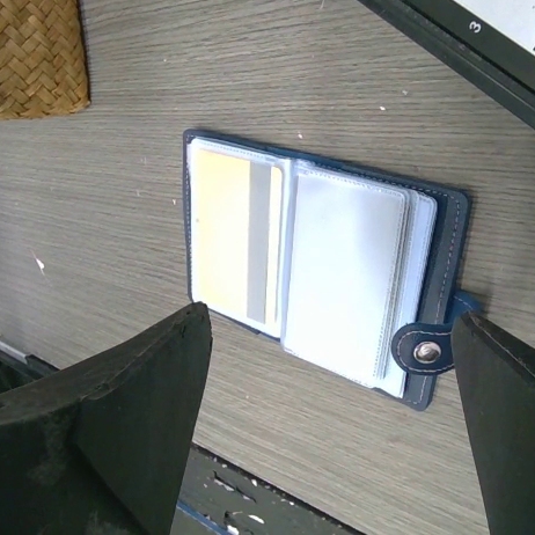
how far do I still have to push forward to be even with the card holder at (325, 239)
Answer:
I'd say 6.9 cm.
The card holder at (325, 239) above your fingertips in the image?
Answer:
Yes.
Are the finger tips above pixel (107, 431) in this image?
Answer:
Yes.
